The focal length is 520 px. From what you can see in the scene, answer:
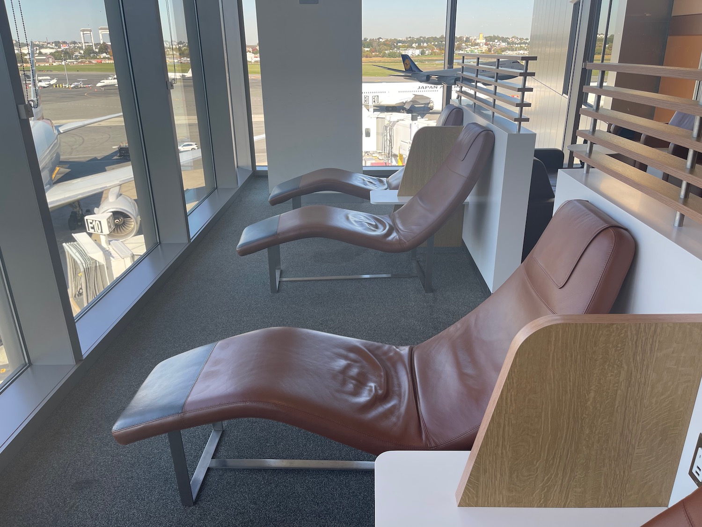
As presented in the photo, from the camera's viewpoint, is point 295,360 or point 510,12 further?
point 510,12

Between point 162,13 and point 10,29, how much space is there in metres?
2.25

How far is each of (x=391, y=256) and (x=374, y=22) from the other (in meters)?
3.07

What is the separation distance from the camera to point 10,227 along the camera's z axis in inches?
82.4

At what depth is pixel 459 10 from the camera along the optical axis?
5516 mm

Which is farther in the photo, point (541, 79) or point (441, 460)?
point (541, 79)

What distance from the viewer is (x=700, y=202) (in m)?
1.18

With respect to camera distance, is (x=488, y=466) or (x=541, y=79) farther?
(x=541, y=79)

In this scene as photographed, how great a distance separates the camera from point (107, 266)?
10.2ft

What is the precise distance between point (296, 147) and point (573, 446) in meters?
4.50

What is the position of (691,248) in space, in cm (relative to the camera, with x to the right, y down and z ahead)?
(73, -3, 112)

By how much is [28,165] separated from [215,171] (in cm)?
334

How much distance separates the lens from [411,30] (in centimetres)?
565

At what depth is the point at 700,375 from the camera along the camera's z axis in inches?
38.9

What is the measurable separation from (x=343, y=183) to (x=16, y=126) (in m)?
2.48

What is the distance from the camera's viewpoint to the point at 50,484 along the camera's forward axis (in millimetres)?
1810

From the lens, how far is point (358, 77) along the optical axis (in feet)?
16.3

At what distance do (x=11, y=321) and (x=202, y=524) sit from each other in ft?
4.14

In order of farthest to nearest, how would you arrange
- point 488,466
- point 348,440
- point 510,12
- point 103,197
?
point 510,12
point 103,197
point 348,440
point 488,466

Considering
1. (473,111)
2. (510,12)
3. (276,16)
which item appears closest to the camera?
(473,111)

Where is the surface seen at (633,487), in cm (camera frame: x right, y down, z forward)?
(58, 46, 107)

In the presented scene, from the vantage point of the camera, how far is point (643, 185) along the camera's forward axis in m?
1.30

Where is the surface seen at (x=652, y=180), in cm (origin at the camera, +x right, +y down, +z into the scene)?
(78, -22, 136)
